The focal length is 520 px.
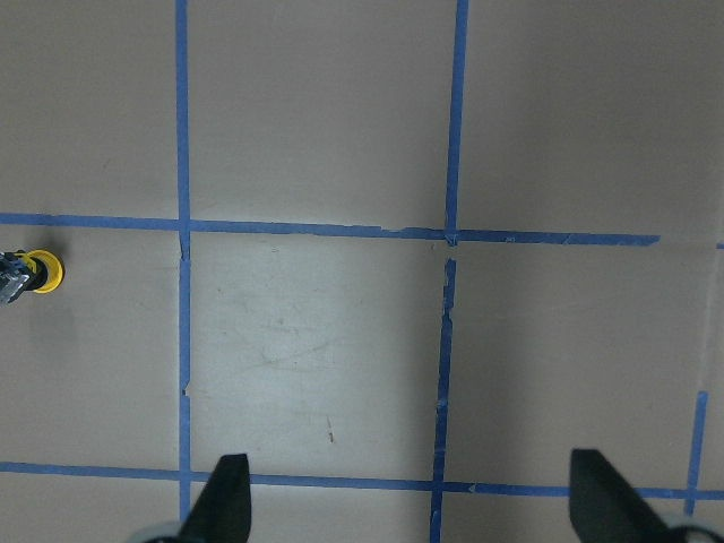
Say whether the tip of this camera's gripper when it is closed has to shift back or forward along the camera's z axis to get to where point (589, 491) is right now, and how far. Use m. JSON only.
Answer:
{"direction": "back", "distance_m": 0.029}

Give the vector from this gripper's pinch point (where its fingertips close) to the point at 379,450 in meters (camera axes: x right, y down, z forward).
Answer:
(0.001, 0.110, 0.337)

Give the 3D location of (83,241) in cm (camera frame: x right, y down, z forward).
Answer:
(-25.6, -2.9, 47.5)

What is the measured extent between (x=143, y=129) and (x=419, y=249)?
0.266m

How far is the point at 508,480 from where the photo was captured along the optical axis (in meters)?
0.500

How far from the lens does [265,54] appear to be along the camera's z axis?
0.454 metres

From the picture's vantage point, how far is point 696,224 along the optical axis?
467 millimetres

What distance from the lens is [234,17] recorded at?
0.450 meters

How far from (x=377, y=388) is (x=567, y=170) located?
0.261 metres

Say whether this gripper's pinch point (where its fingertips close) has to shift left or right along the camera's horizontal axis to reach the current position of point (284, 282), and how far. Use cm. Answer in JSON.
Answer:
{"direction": "left", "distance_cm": 8.6}

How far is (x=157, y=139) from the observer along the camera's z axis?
0.463 m

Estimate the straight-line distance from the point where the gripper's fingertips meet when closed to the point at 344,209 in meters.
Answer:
0.331

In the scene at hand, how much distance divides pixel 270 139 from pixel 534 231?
24.8 cm

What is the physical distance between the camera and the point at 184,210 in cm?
47.1

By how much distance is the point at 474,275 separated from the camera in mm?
475

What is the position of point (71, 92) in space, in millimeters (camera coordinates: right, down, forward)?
(-257, -159, 459)

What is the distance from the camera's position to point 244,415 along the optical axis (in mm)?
494

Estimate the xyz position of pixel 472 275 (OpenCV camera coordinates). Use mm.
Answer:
(97, 2, 475)

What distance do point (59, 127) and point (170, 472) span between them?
0.333m

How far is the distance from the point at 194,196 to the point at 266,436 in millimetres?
232

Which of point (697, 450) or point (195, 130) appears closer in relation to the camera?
point (195, 130)

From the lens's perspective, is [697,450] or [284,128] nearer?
[284,128]

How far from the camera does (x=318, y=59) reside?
0.454 metres

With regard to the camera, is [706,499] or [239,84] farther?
[706,499]

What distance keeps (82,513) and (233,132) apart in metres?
0.394
